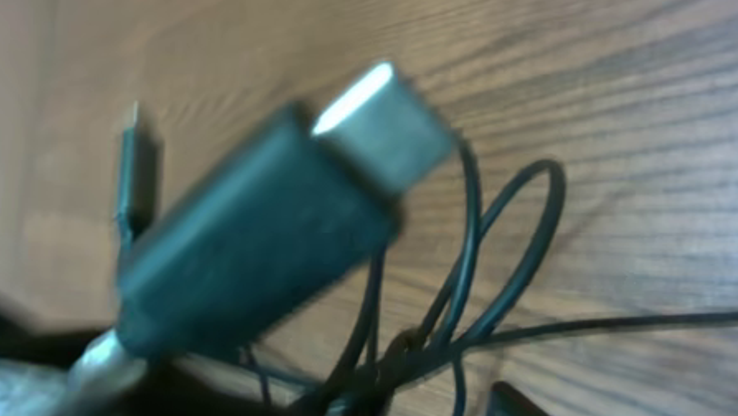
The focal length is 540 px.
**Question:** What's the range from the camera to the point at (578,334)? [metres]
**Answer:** Somewhere near 0.223 metres.

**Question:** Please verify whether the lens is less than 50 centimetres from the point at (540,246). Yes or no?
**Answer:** yes

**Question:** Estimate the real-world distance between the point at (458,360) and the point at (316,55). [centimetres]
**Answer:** Straight line: 22.0 centimetres.

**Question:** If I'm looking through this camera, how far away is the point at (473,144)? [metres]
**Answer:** Roughly 0.269 metres.

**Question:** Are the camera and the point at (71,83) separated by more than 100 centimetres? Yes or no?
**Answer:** no

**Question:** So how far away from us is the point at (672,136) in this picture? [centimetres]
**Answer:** It's about 20.9 centimetres away.

